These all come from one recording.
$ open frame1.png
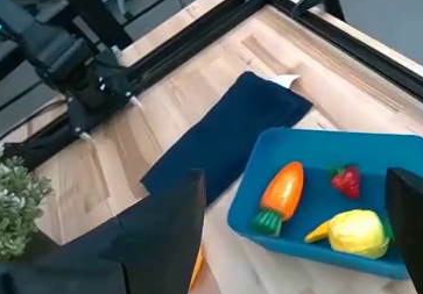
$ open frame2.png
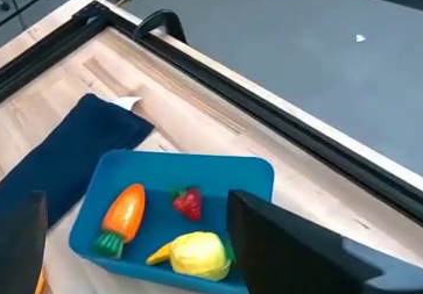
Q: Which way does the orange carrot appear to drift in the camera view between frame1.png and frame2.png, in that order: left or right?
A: left
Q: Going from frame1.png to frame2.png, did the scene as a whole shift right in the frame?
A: no
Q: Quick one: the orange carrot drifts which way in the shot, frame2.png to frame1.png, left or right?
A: right
